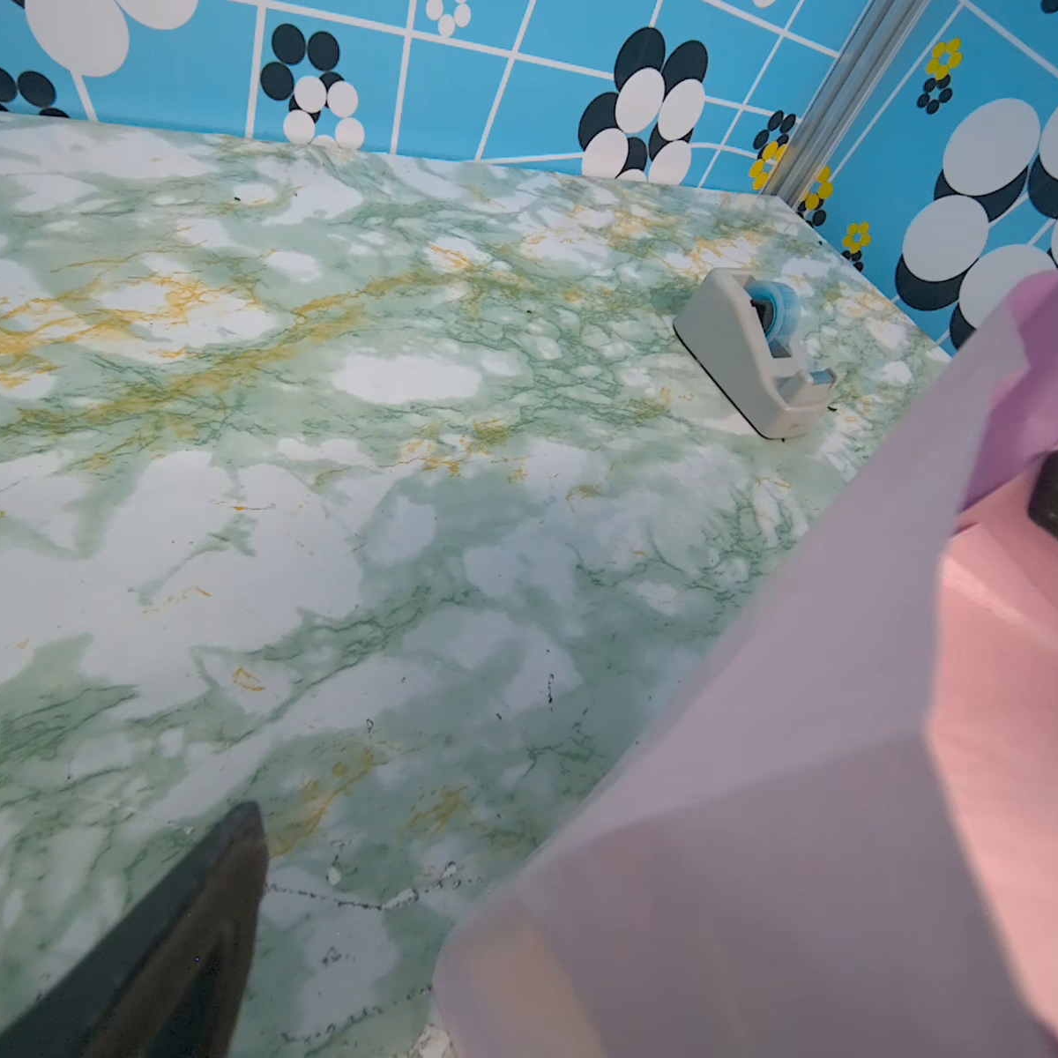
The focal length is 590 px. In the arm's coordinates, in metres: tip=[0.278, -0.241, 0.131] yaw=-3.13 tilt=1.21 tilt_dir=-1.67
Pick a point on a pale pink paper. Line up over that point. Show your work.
Pale pink paper: pixel (756, 905)
Where the gripper would land: (378, 941)
Offset right in the image ~ 0.024 m
Offset up in the image ~ -0.012 m (measured parallel to the ground, though from here the point appears above the landing spot)
Image right, in the arm's axes = (cos(yaw), sin(yaw)) = (cos(-3.13), sin(-3.13)) = (-1.000, -0.012)
Image up, in the arm's axes = (-sin(yaw), cos(yaw)) = (0.012, -1.000)
Move = offset right * image right + offset up * image up = 0.024 * (-1.000, -0.012) + (-0.012) * (0.012, -1.000) = (-0.024, 0.012) m
Target = tip + move = (0.278, -0.241) + (-0.024, 0.012) = (0.254, -0.229) m
Distance to move = sqrt((-0.024)**2 + 0.012**2) = 0.027 m
Lined up before the move (within 0.02 m)? 0.027 >= 0.02, so no
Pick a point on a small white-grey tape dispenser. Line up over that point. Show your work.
Small white-grey tape dispenser: pixel (738, 317)
Where the gripper would land: (378, 941)
Offset right in the image ~ 0.193 m
Offset up in the image ~ 0.321 m
Image right, in the arm's axes = (cos(yaw), sin(yaw)) = (cos(-3.13), sin(-3.13)) = (-1.000, -0.012)
Image up, in the arm's axes = (-sin(yaw), cos(yaw)) = (0.012, -1.000)
Move = offset right * image right + offset up * image up = 0.193 * (-1.000, -0.012) + 0.321 * (0.012, -1.000) = (-0.189, -0.323) m
Target = tip + move = (0.278, -0.241) + (-0.189, -0.323) = (0.089, -0.564) m
Distance to move = sqrt((-0.189)**2 + (-0.323)**2) = 0.374 m
Lined up before the move (within 0.02 m)? 0.374 >= 0.02, so no
